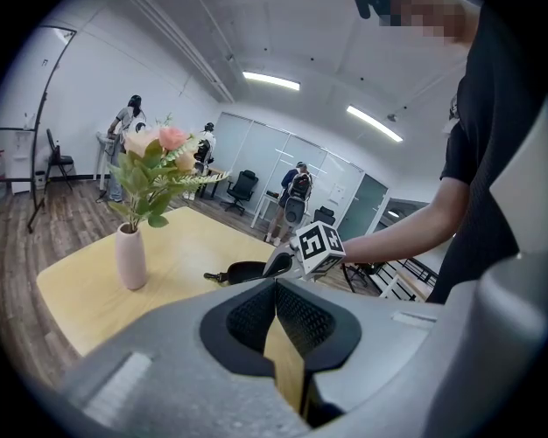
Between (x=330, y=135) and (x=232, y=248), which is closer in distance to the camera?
(x=232, y=248)

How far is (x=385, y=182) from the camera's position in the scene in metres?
2.998

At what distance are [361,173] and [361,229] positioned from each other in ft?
5.124

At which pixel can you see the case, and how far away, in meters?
(243,273), 0.362 meters

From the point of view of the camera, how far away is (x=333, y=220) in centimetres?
291.9

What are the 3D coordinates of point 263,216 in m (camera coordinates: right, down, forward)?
(-0.294, -0.070, 3.521)

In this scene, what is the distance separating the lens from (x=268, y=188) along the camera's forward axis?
348.4 centimetres

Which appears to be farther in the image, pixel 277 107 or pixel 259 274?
pixel 277 107

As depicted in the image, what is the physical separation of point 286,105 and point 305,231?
4.222m

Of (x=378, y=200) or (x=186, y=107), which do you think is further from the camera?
(x=378, y=200)

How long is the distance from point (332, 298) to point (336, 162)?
12.506ft

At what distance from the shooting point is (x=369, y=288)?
2.282 metres

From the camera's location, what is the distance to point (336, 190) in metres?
3.265

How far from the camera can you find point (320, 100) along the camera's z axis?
2.520 meters

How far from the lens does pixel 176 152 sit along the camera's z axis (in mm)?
138

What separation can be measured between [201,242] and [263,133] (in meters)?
3.744

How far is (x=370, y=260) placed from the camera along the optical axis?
257mm

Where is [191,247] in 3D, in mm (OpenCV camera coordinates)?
(-259, 92, 371)
